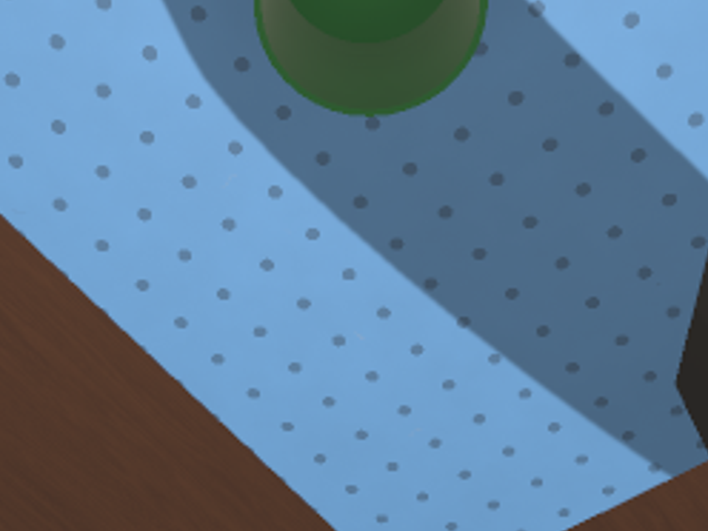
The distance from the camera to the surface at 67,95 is 18 inches.
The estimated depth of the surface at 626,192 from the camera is 20 inches.
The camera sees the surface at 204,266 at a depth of 21 inches.
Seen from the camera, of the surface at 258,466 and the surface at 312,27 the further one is the surface at 258,466.
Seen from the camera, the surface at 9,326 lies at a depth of 66 inches.
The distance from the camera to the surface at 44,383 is 69 inches.
